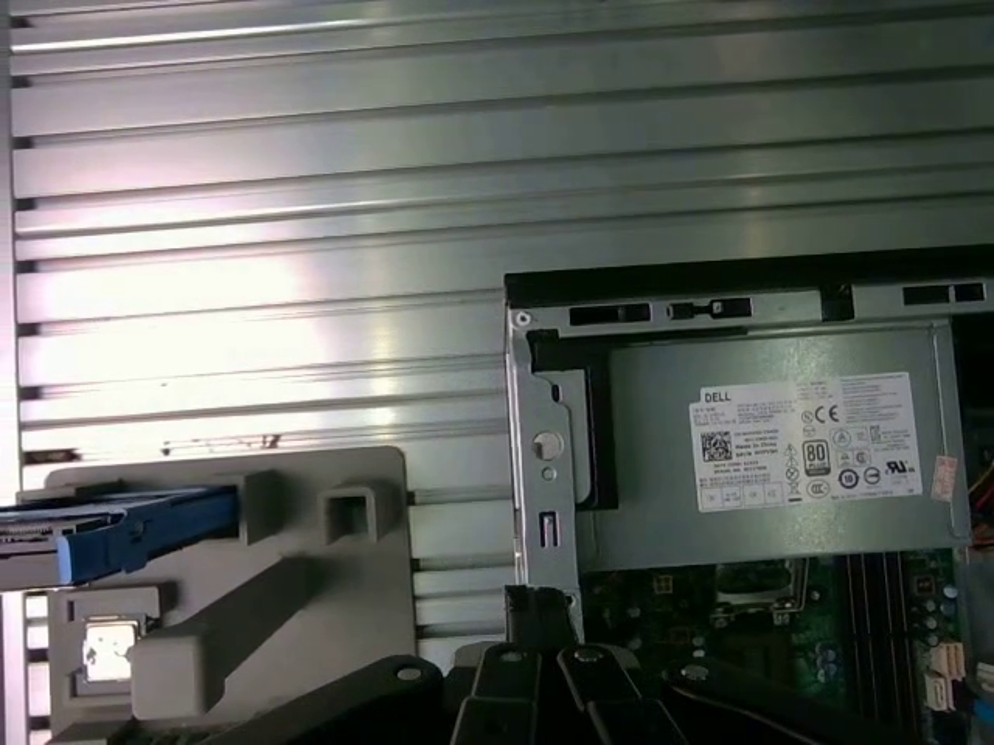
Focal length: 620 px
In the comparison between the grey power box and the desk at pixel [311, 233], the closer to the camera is the grey power box.
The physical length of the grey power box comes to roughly 11.9 cm.
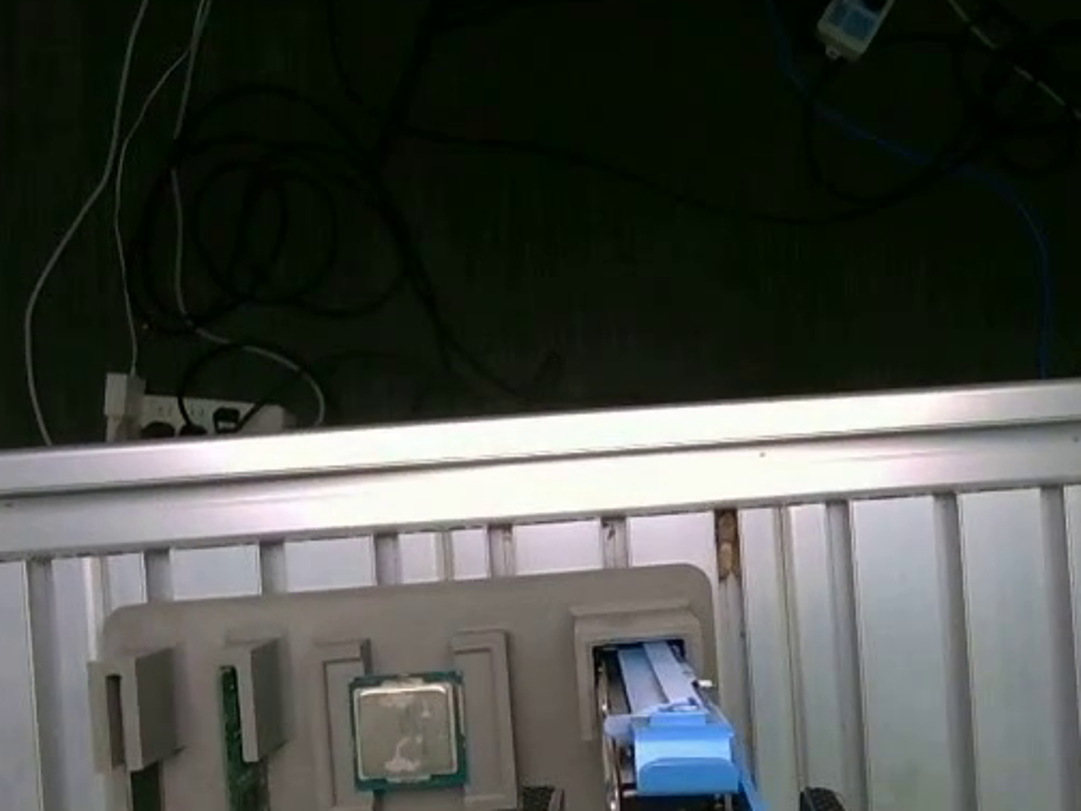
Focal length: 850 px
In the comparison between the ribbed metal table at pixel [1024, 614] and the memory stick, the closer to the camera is the memory stick.
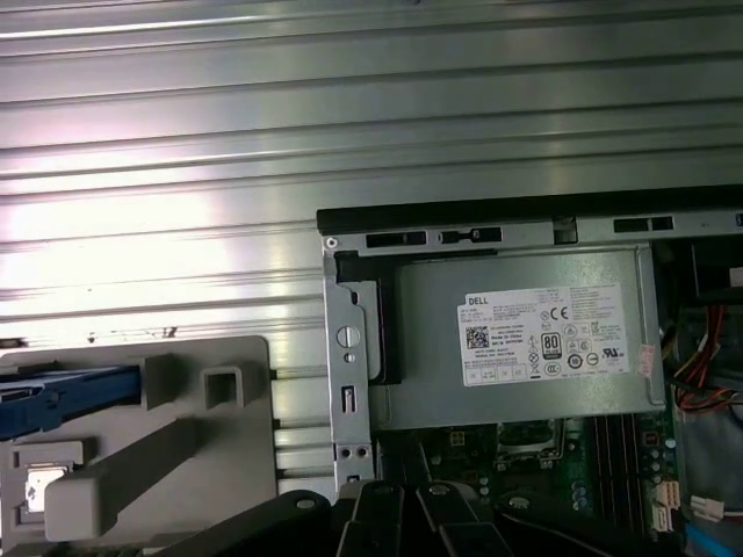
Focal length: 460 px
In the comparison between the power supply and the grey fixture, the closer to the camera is the power supply.
